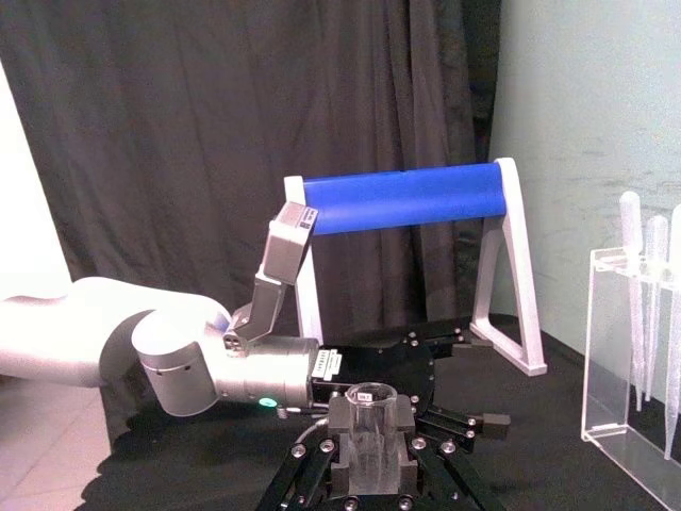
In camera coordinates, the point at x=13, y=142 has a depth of 1.209 m.
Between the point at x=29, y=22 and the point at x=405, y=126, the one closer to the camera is the point at x=405, y=126.
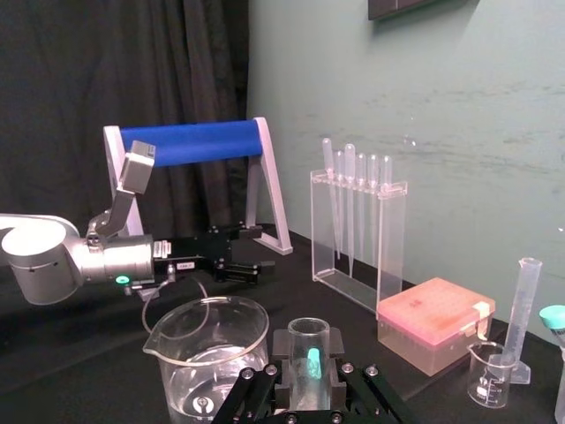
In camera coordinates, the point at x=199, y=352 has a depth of 0.332 m.
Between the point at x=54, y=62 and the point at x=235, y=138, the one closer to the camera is the point at x=235, y=138.
